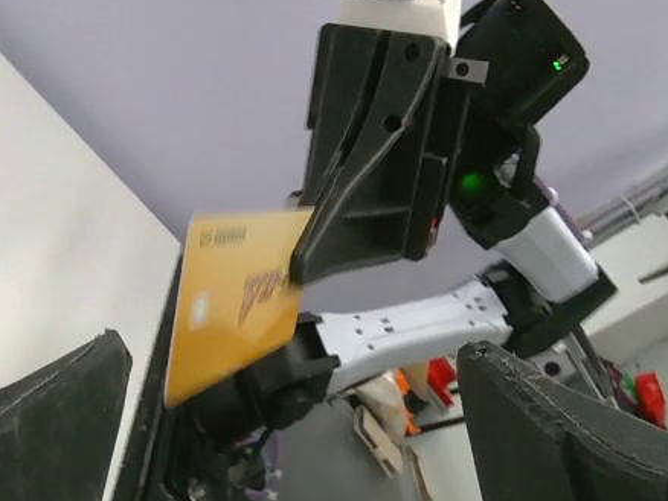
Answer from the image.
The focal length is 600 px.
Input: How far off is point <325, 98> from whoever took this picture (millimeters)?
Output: 267 millimeters or so.
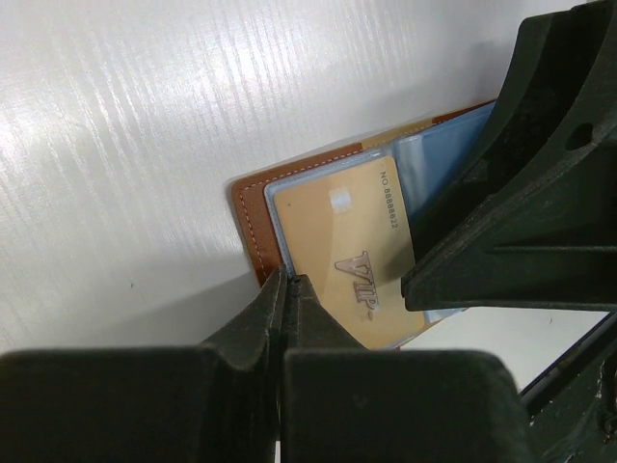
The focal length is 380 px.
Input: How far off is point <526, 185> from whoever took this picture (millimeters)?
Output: 126 millimeters or so.
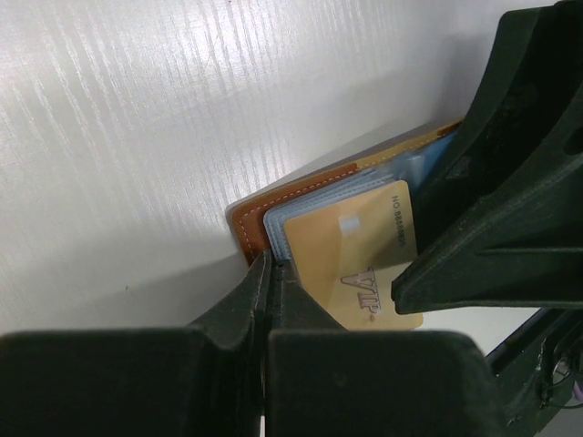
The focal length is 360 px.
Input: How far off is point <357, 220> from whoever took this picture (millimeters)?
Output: 150 millimeters or so.
